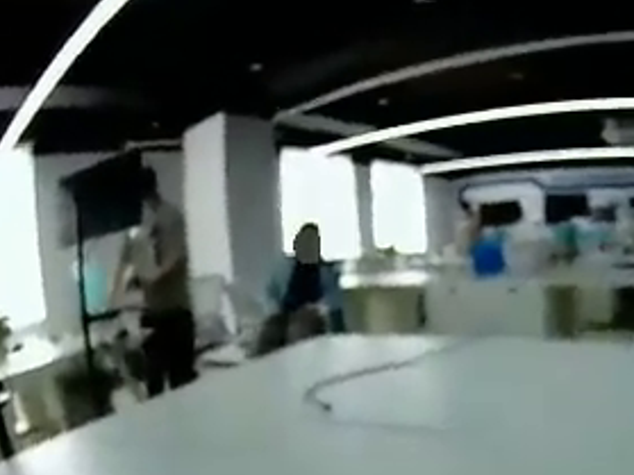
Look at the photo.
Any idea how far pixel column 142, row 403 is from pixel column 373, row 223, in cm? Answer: 397 cm
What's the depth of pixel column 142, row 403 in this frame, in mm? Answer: 998 mm
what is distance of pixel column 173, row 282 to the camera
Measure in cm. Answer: 257 cm
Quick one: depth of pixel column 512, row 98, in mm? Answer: 3916 mm
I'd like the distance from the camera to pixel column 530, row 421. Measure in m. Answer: 0.58 m
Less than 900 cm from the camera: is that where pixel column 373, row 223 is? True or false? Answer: true
